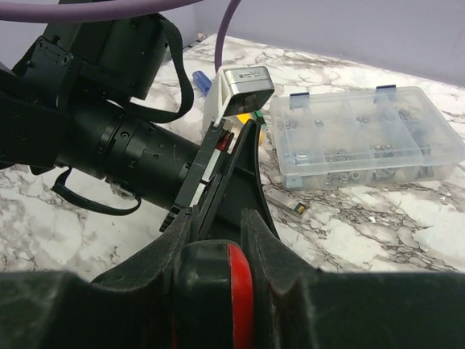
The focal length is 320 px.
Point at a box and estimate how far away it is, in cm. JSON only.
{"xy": [384, 135], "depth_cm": 37.2}
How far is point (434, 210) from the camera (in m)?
0.335
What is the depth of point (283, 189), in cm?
37.3
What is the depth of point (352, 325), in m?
0.030
